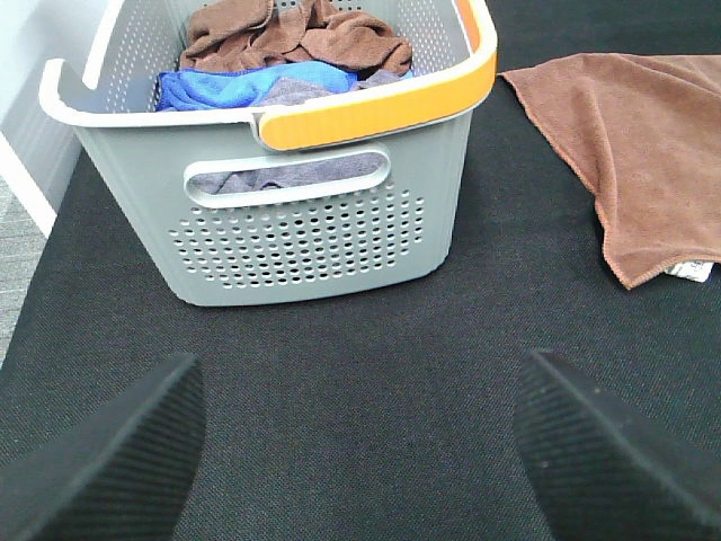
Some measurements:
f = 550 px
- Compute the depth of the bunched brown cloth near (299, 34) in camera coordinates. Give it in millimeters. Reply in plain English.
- The bunched brown cloth near (299, 34) sits 567 millimeters from the camera.
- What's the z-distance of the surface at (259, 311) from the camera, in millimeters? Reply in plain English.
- In camera coordinates, the surface at (259, 311) has a depth of 434 millimeters.
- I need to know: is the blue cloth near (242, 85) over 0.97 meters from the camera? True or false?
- False
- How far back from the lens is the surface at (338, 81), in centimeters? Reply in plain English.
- The range from the camera to the surface at (338, 81) is 51.2 centimeters.
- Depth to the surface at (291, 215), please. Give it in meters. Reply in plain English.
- The surface at (291, 215) lies at roughly 0.358 meters from the camera.
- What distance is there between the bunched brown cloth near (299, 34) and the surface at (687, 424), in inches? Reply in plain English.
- The actual distance between the bunched brown cloth near (299, 34) and the surface at (687, 424) is close to 18.6 inches.
